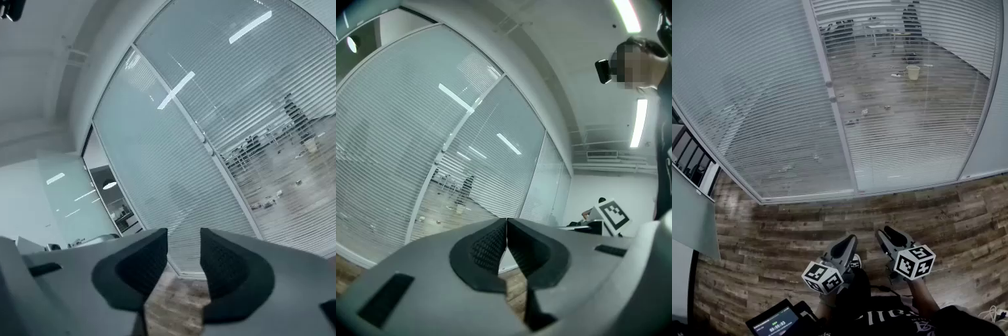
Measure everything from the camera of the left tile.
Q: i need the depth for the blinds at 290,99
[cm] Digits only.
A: 45.8
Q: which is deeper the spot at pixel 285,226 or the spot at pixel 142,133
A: spot at pixel 142,133
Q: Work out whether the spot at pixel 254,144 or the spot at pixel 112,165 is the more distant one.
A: spot at pixel 112,165
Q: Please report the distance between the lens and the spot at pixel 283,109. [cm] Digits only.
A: 49.9
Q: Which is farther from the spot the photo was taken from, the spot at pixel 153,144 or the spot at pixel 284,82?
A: spot at pixel 153,144
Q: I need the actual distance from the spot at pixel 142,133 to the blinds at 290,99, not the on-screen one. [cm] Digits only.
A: 114.1
